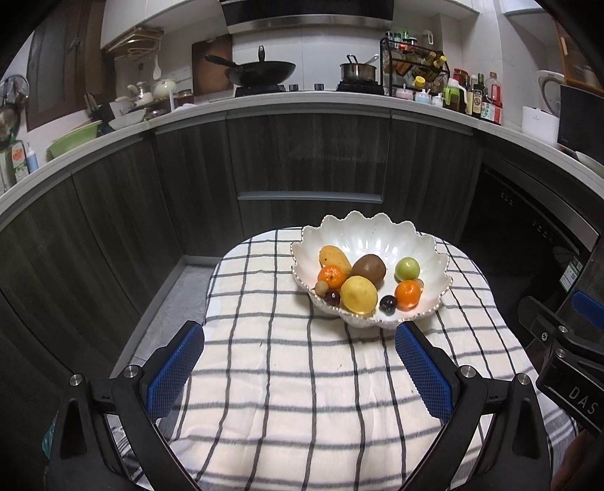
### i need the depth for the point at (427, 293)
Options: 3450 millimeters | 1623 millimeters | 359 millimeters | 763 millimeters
359 millimeters

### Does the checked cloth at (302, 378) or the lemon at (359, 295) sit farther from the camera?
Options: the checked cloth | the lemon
the lemon

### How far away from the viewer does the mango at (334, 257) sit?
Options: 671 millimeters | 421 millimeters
421 millimeters

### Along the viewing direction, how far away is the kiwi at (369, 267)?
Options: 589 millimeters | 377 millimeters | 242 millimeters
377 millimeters

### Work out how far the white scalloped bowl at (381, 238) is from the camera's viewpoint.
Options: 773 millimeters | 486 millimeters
486 millimeters

